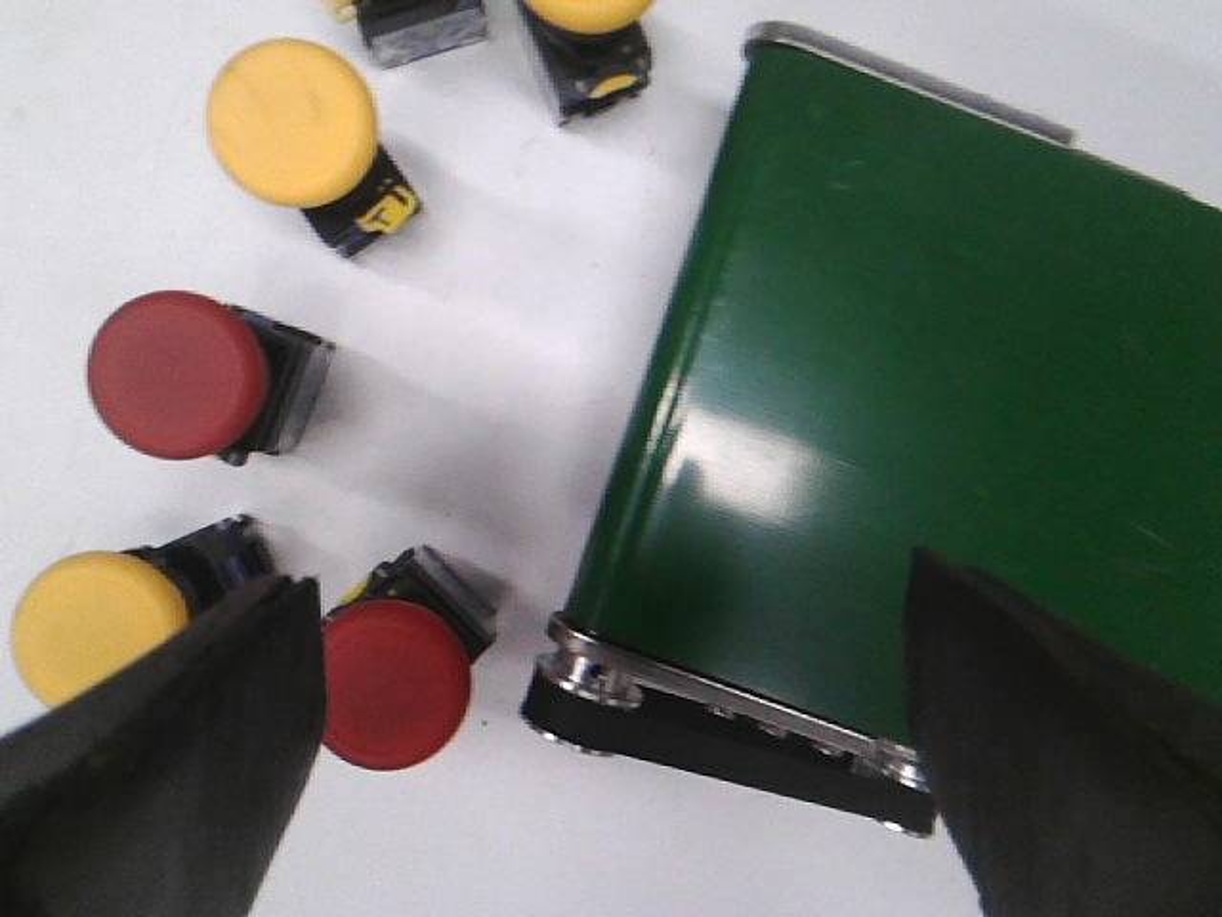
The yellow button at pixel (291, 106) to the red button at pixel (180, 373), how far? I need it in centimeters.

6.5 cm

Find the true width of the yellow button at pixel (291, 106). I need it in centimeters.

3.8 cm

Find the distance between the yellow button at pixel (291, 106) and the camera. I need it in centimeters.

21.4 cm

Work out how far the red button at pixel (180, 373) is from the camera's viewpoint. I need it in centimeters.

21.1 cm

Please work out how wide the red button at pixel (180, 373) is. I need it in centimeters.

3.8 cm

